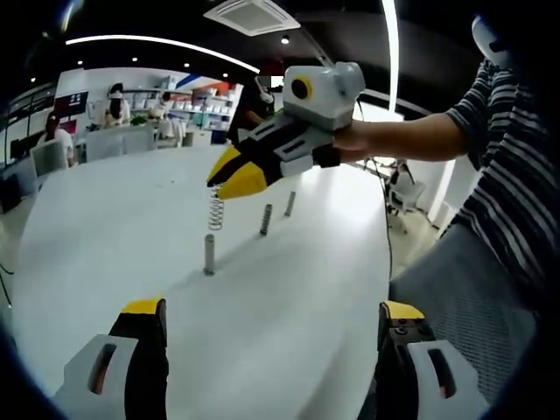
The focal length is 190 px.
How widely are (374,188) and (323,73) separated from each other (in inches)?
43.07

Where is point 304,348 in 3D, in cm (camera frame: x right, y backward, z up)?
(2.9, -15.8, -13.7)

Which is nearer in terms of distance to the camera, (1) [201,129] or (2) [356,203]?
(2) [356,203]

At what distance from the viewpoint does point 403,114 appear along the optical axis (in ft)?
11.812

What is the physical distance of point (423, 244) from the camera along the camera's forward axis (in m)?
2.517

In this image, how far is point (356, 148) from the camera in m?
0.207

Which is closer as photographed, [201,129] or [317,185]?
[317,185]

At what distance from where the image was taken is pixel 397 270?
175.1cm

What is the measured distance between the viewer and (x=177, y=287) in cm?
19.2

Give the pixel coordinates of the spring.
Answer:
(215, 213)

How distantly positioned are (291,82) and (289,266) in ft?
0.807

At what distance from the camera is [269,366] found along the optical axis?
0.442 feet

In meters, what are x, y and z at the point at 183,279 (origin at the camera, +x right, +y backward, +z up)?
(-0.119, -0.206, -0.079)

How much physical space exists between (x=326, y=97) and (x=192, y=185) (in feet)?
1.455

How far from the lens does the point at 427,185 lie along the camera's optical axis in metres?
3.794

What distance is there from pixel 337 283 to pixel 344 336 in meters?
0.092

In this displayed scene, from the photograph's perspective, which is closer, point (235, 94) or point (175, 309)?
point (175, 309)

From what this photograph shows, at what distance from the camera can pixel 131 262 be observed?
0.198 metres
